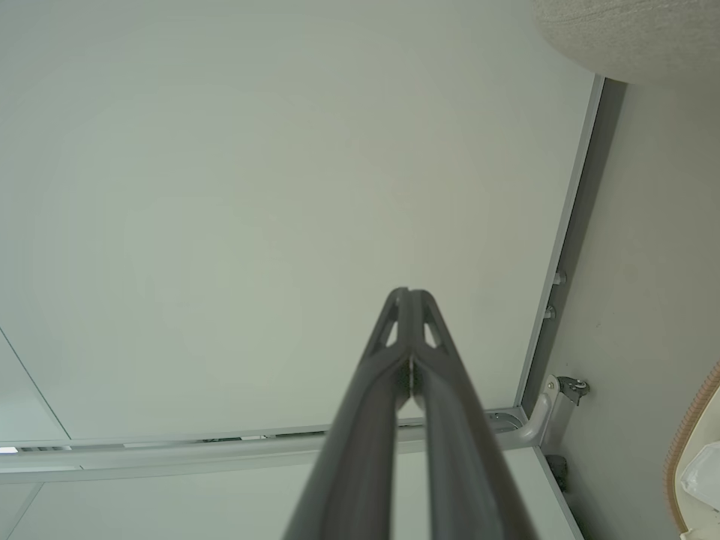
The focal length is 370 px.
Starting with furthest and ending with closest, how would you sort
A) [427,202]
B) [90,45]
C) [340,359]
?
1. [340,359]
2. [427,202]
3. [90,45]

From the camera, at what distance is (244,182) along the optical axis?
25.48 inches

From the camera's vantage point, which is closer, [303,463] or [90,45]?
[90,45]

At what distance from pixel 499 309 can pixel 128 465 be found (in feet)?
3.149

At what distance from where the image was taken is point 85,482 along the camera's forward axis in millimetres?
886

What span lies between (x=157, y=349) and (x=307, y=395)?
34.5 centimetres

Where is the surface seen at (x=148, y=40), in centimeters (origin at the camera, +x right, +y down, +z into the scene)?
(-29.4, -32.0, 53.1)

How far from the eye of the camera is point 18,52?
0.535 meters

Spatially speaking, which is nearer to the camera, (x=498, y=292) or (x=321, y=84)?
(x=321, y=84)

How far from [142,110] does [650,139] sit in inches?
32.26

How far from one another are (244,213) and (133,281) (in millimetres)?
258

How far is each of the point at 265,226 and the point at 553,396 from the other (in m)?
0.729

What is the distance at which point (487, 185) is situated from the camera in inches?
27.27

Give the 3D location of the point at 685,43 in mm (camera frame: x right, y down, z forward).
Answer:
(195, -137, 195)

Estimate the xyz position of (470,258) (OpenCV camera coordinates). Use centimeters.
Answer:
(23.7, -2.5, 77.0)

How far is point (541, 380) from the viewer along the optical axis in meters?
0.968

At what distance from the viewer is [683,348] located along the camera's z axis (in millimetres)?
526

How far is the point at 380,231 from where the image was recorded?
0.728 m

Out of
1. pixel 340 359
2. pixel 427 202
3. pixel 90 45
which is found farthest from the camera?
pixel 340 359

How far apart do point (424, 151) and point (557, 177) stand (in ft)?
0.904

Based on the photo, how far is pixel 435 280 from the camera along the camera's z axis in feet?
2.594

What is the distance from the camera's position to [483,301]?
2.712 feet

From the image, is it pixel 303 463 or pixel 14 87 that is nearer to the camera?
pixel 14 87
